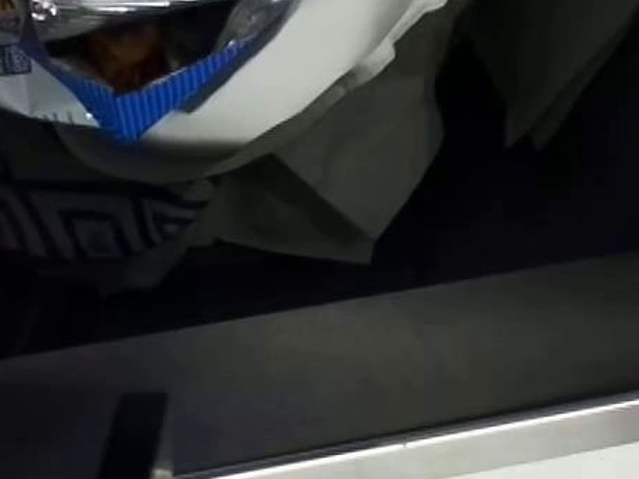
(1) Compute the depth of the point at x=217, y=328 in camera coordinates. Answer in inches.
Solution: about 13.4 in
(2) Identify the one closer to the camera: the point at x=415, y=370 or the point at x=362, y=50.
Solution: the point at x=415, y=370
(3) Along the viewing direction, how far away is the point at x=400, y=301, in inches?
Solution: about 13.8 in
(4) distance from camera to the point at x=401, y=274, in inches?
Solution: about 15.9 in
(5) Need depth of the point at x=439, y=330 from the camera. Answer in inches.
Solution: about 13.2 in
(6) Give the depth of the point at x=506, y=449 relative to the camera. Answer in inches.
Solution: about 12.0 in
(7) The point at x=400, y=301 and the point at x=362, y=50: distance, in inches?
Solution: about 3.6 in
(8) What's the length of the vector from the point at x=401, y=274 to the point at x=439, y=330, in inches?
Solution: about 2.8 in
